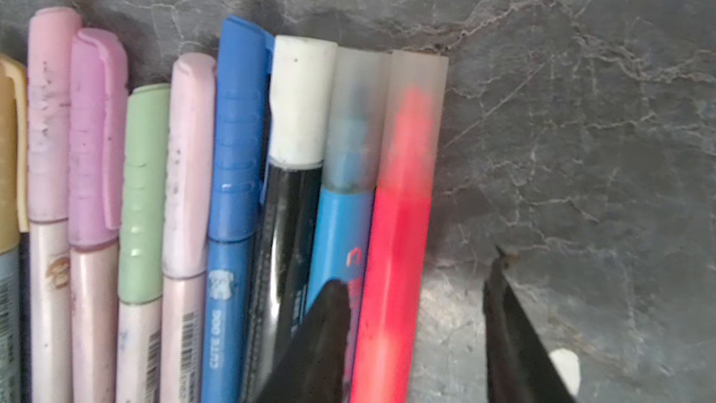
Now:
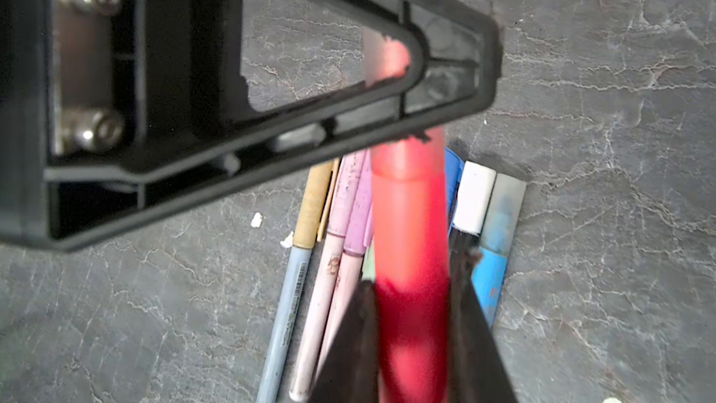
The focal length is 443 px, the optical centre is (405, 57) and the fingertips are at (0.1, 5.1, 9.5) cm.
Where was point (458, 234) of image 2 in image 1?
[282, 175]
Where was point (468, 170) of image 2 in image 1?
[283, 54]
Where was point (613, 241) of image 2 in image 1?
[548, 123]
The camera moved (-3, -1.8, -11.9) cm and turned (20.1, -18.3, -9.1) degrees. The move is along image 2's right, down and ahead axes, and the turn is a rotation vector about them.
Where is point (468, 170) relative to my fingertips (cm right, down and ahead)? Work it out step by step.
Match in image 1: (283, 54)
Lens distortion: small
With the camera's turn undone = (283, 54) rotated by (-20.1, 18.3, 9.1) degrees = (415, 205)
Disparity in x = 415 - 468 = -53 px
Pixels from centre = 415 - 405 = 10 px
Depth = (focal length × move right - pixels from centre × move ahead) / disparity = (443 × (-3) - 10 × (-11.9)) / (-53) = (-1329 - (-119)) / (-53) = -1210 / (-53) = 22.8 cm
Right of the camera ≈ 3.3 cm
Down from the camera ≈ 5.4 cm
Offset = (right, down, depth) - fingertips = (3.3, 5.4, 22.8) - (0.1, 5.1, 9.5) = (3.2, 0.3, 13.3) cm
Is that point where the fingertips would close? no
